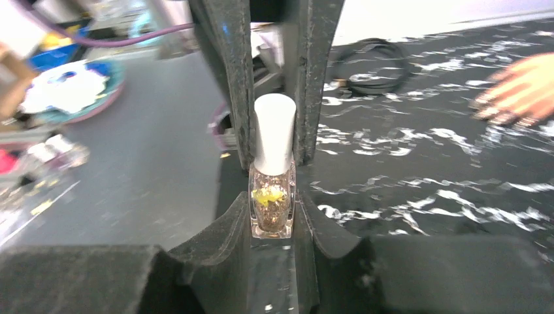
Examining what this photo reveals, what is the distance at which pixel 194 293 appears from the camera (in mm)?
52

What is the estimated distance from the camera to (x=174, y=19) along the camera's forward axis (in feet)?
2.249

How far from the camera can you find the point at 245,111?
0.101 m

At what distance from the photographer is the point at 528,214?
34.9 centimetres

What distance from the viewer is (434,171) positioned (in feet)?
1.323

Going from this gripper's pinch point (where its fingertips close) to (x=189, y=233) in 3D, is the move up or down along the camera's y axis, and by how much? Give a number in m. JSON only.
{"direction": "down", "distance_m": 0.093}

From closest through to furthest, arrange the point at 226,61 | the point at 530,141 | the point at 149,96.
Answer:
1. the point at 226,61
2. the point at 530,141
3. the point at 149,96

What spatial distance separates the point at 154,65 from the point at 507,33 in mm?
748

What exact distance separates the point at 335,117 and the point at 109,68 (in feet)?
1.757

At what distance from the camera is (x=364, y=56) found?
562 mm

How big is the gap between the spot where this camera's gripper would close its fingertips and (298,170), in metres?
0.302

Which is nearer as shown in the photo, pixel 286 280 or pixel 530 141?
pixel 286 280

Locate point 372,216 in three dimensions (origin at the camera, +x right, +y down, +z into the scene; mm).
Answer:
(130, 77, 386)

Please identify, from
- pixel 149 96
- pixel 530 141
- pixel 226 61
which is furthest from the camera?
pixel 149 96

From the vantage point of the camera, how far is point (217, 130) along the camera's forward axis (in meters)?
0.528

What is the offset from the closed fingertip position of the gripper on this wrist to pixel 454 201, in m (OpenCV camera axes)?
(0.244, 0.037, 0.226)

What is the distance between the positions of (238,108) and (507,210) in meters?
0.406

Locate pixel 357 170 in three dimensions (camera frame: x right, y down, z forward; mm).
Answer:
(120, 16, 428)

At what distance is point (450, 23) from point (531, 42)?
0.453ft

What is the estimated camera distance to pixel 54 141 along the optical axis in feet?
1.685

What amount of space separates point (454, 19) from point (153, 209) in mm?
679

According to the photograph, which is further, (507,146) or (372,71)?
(372,71)

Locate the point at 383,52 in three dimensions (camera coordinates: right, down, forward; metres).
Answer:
(0.209, -0.212, 0.557)

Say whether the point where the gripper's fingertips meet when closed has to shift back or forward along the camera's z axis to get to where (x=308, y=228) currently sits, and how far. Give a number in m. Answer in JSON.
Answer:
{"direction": "back", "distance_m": 0.056}

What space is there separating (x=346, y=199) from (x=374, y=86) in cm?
22.3

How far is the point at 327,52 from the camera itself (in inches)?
3.78
